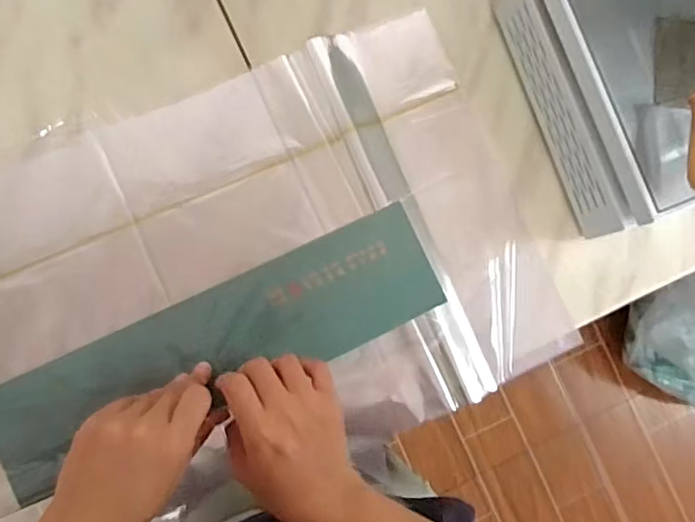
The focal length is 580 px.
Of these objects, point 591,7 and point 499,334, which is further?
point 499,334

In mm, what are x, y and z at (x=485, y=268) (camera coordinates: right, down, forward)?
(172, 10, 730)

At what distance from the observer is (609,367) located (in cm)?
150.8

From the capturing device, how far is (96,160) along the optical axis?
660 millimetres

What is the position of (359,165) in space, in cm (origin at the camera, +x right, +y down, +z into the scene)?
(1.4, -11.7, 71.1)

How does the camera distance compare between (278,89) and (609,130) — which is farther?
(278,89)

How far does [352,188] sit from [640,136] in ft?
1.034

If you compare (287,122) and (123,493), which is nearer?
(123,493)

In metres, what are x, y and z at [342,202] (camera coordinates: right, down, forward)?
(-0.006, -0.071, 0.705)

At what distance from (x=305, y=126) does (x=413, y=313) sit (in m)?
0.336

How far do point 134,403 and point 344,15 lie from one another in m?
0.561

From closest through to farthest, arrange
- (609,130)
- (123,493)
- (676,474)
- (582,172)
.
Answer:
1. (123,493)
2. (609,130)
3. (582,172)
4. (676,474)

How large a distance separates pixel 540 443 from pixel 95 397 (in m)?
1.273

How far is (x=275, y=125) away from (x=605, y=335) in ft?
3.771

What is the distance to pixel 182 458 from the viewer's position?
350 millimetres

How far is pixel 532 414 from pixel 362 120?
103.2 centimetres

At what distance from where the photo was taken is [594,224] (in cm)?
71.2

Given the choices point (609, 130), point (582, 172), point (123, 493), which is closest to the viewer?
point (123, 493)

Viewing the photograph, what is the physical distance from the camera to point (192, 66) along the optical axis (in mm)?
712

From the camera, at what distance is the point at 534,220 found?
0.742 meters

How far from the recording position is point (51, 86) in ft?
2.203

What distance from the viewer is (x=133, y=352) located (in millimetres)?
443

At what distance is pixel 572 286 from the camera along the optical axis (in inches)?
29.26
